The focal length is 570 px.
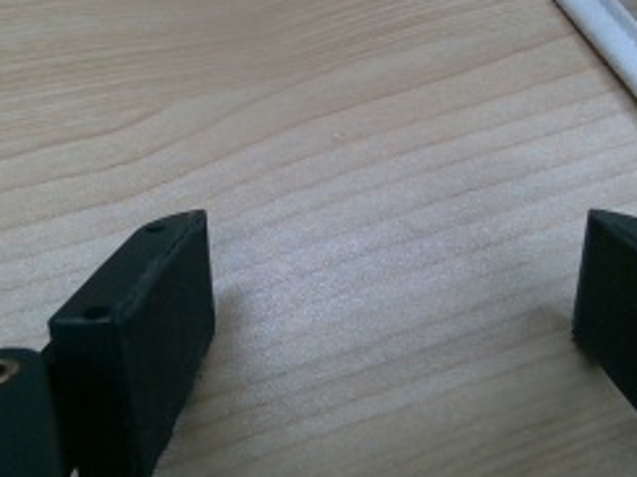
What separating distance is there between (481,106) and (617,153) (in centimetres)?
3.2

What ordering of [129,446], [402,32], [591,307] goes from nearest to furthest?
[129,446] < [591,307] < [402,32]

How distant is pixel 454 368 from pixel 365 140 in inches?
2.13

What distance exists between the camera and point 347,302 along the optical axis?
0.364 ft

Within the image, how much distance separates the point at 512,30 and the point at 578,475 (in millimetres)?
106

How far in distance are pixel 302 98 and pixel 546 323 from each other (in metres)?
0.07

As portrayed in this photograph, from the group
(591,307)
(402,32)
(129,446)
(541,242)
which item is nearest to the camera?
(129,446)

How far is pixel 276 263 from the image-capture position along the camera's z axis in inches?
4.55

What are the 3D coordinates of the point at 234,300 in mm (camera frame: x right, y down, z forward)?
(-16, 12, 112)

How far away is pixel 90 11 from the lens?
0.15 meters

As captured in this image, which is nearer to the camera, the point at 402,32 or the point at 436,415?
the point at 436,415

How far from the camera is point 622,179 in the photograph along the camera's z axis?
0.12 m

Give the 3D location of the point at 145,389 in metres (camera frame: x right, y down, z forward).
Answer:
(-0.021, 0.018, 0.071)

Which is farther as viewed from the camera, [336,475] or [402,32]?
[402,32]

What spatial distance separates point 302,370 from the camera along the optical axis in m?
0.10

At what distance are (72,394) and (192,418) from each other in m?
0.04

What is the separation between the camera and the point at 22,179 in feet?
0.42

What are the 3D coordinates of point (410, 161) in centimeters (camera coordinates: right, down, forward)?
(2.0, -1.7, 12.5)

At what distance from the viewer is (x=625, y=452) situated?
0.10m

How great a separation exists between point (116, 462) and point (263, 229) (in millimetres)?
58

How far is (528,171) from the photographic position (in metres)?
0.12

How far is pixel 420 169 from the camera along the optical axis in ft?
0.41

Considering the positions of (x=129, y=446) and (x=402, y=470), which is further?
(x=402, y=470)
